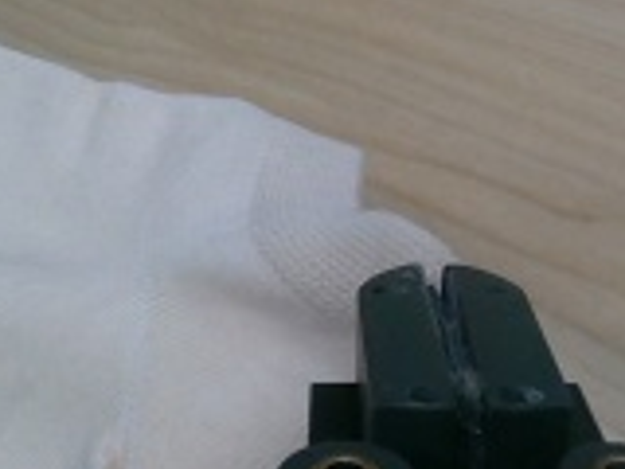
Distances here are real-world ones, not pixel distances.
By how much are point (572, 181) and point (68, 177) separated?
117 millimetres

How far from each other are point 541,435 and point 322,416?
0.024 metres

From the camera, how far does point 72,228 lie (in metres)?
0.147

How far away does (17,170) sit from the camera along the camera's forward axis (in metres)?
0.162

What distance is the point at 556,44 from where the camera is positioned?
235mm

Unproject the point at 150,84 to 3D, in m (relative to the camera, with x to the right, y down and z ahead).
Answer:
(-0.047, -0.044, 0.256)

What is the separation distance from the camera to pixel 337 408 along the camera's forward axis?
8.9 centimetres

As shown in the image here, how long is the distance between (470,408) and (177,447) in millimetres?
48

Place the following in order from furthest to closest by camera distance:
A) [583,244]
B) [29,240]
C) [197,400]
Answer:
[583,244] → [29,240] → [197,400]

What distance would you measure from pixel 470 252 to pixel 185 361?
96 mm

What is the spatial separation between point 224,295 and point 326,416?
0.128ft

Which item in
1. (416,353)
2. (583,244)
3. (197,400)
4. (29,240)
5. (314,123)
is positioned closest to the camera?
(416,353)

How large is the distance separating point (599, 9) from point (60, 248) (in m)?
0.170

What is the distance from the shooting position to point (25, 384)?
0.122 metres

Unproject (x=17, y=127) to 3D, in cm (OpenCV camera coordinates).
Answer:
(-5.6, -2.0, 16.8)

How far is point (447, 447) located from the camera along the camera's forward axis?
0.077 metres

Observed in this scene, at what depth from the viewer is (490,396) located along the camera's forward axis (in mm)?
78

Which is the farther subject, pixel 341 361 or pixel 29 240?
pixel 29 240

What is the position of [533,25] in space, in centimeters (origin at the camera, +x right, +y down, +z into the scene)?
(6.3, -5.9, 24.1)

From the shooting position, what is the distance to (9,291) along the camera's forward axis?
13.4 centimetres

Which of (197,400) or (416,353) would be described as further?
(197,400)

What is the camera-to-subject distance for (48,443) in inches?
4.54
